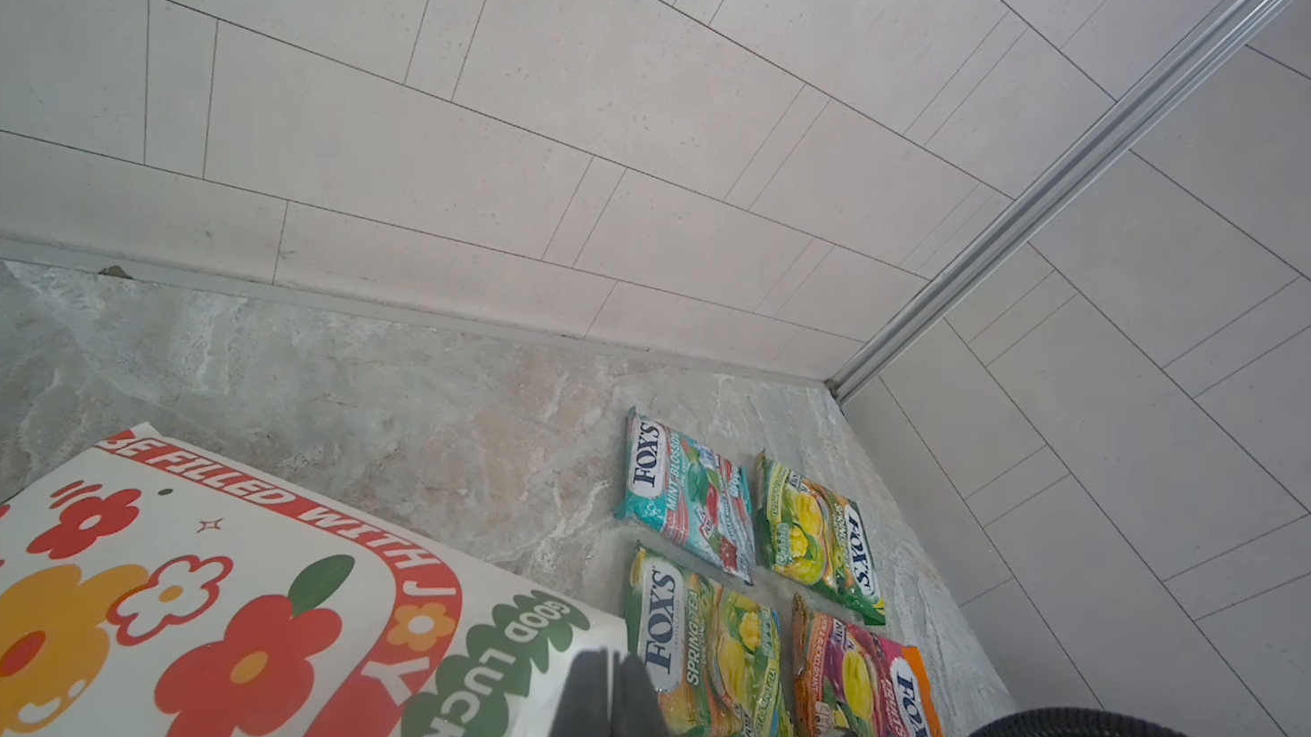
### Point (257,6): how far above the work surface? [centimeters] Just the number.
20.8

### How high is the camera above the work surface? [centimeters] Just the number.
40.7

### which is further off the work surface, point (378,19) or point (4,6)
point (378,19)

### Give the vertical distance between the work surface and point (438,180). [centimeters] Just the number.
12.4

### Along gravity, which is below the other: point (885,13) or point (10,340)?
point (10,340)

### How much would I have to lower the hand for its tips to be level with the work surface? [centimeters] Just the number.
31.8

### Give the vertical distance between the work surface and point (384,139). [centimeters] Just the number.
14.5

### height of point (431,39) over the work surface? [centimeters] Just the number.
23.0

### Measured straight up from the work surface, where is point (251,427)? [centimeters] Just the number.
0.0

